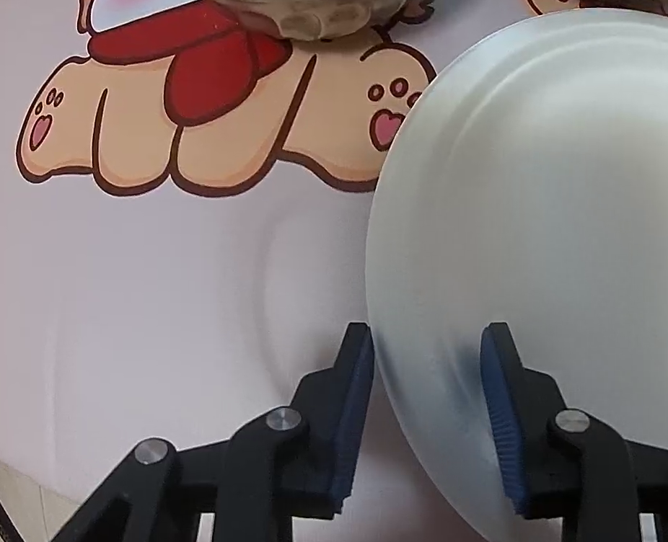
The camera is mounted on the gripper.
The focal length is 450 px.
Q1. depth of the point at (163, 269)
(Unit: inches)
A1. 6.3

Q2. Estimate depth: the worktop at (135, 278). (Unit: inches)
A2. 6.3

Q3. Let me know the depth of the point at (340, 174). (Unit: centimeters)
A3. 15.6

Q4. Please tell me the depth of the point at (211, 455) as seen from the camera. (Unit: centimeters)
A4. 7.9

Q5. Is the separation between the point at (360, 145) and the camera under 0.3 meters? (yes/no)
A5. yes

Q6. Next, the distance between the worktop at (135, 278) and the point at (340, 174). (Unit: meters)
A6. 0.089

